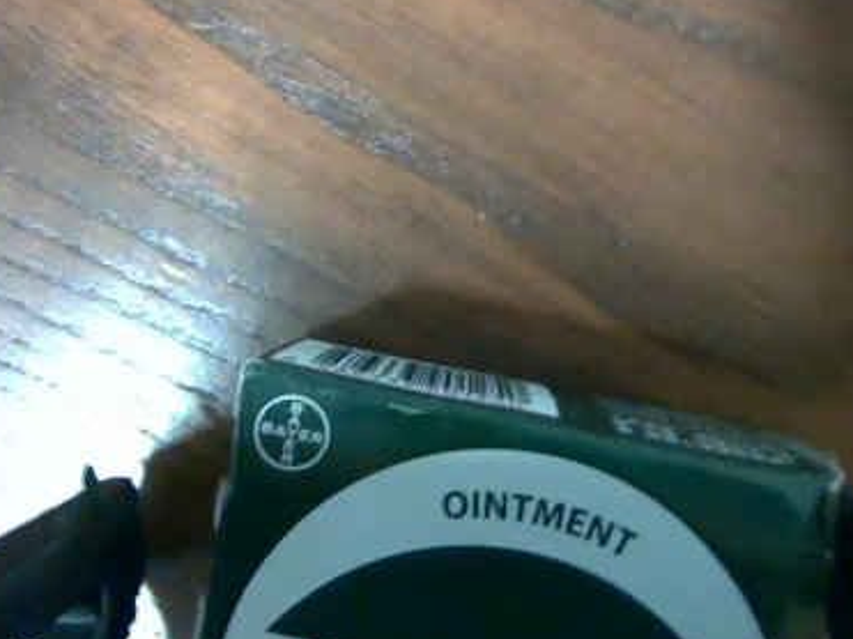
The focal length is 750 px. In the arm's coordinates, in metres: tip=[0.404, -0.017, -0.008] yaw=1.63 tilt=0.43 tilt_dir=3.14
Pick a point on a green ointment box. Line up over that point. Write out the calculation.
Green ointment box: pixel (493, 529)
Where the gripper would land: (476, 544)
Error right in the image ~ 0.001 m
Error up in the image ~ 0.009 m
Image right, in the arm's axes = (cos(yaw), sin(yaw)) = (cos(1.63), sin(1.63)) = (-0.059, 0.998)
Image up, in the arm's axes = (-sin(yaw), cos(yaw)) = (-0.998, -0.059)
Move = error right * image right + error up * image up = 0.001 * (-0.059, 0.998) + 0.009 * (-0.998, -0.059) = (-0.009, 0.000) m
Goal = tip + move = (0.404, -0.017) + (-0.009, 0.000) = (0.395, -0.017) m
Distance to move = sqrt((-0.009)**2 + 0.000**2) = 0.009 m
Lined up before the move (within 0.02 m)? 0.009 < 0.02, so yes
